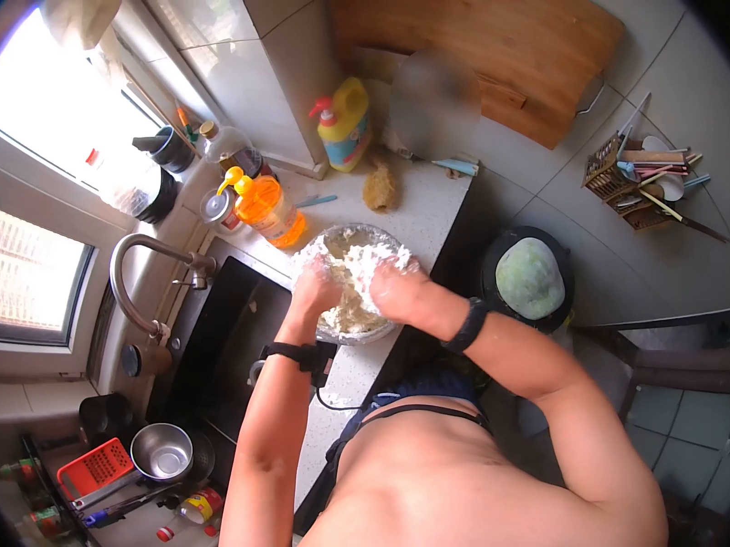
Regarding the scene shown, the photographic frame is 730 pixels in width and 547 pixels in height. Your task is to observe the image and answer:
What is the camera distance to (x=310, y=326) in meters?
0.356

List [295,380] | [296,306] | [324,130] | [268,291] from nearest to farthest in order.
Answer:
[295,380] < [296,306] < [324,130] < [268,291]

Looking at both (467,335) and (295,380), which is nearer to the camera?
(467,335)

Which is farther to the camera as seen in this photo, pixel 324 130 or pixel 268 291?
pixel 268 291

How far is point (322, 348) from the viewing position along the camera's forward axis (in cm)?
37.8

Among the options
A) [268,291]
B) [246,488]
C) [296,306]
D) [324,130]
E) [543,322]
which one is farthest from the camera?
[268,291]

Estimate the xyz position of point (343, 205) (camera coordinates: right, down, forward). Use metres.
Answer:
(-0.053, -0.167, 0.671)

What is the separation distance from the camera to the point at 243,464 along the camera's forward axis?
236mm

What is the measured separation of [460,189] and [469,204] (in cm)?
16.7

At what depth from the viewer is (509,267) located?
1.744ft

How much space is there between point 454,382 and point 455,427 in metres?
0.218

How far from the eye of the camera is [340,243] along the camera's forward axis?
0.576 meters

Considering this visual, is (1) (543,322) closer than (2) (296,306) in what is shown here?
No

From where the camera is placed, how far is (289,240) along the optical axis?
0.650 meters

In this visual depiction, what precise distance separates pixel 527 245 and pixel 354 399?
50.0cm

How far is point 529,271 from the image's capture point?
0.499 meters

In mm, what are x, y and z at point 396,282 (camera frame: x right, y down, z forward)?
(38, 11, 331)

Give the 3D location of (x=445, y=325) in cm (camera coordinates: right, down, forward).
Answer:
(8.9, 5.6, 29.6)

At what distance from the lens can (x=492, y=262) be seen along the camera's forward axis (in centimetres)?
63.2

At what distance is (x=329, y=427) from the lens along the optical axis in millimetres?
555

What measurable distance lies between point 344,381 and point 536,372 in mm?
427

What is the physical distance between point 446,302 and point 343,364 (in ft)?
1.175

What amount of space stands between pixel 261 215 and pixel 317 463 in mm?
566
